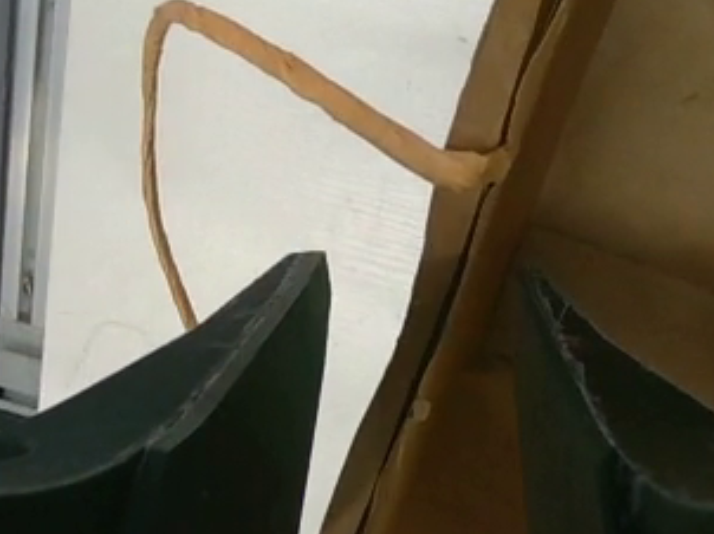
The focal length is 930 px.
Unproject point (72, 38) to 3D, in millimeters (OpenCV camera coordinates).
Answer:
(-132, -107, 437)

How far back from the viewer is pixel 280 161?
1.393 ft

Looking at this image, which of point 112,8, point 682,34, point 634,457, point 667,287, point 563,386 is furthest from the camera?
point 112,8

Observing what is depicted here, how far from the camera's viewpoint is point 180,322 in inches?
18.30

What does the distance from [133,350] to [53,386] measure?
0.05 m

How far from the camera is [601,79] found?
1.221 ft

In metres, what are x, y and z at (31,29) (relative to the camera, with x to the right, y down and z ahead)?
(-0.159, -0.118, 0.464)

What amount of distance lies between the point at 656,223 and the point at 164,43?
0.23m

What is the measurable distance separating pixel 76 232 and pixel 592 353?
0.40 meters

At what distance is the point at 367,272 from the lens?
42.9 centimetres

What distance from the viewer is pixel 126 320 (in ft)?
1.55

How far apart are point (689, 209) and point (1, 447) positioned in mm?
344

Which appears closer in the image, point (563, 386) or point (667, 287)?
point (563, 386)

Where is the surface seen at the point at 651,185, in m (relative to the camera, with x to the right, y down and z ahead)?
(0.124, -0.034, 0.379)

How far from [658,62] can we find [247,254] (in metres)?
0.20

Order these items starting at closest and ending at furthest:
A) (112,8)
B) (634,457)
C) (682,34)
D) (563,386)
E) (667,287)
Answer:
(634,457)
(563,386)
(682,34)
(667,287)
(112,8)

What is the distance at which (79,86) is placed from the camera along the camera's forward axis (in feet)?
1.46

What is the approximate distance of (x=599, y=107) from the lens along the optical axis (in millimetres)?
376

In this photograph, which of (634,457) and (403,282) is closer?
(634,457)

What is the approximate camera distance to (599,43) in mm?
368

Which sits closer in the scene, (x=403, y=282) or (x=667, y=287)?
(x=667, y=287)

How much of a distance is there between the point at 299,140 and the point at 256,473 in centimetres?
32.5

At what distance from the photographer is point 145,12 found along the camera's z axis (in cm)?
42.3
